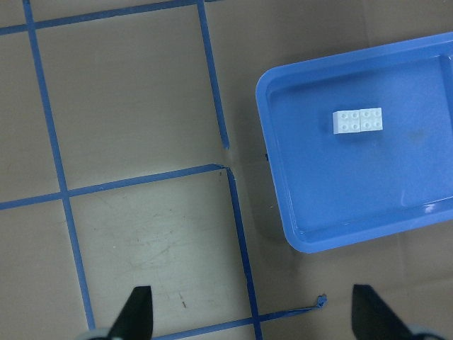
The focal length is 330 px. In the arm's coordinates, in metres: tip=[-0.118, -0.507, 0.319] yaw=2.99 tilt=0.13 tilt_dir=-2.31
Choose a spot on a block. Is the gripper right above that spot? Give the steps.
Block: pixel (347, 120)
Where the gripper would land: (223, 208)
Offset right in the image ≈ 0.180 m
Offset up in the image ≈ 0.125 m
Image right, in the arm's axes = (cos(yaw), sin(yaw)) = (cos(2.99), sin(2.99)) = (-0.989, 0.151)
Image up, in the arm's axes = (-sin(yaw), cos(yaw)) = (-0.151, -0.989)
Move = offset right * image right + offset up * image up = 0.180 * (-0.989, 0.151) + 0.125 * (-0.151, -0.989) = (-0.197, -0.096) m
Goal = tip + move = (-0.118, -0.507) + (-0.197, -0.096) = (-0.315, -0.603) m
Distance to move = sqrt((-0.197)^2 + (-0.096)^2) = 0.219 m
Lined up (within 0.02 m)? 0.219 >= 0.02, so no
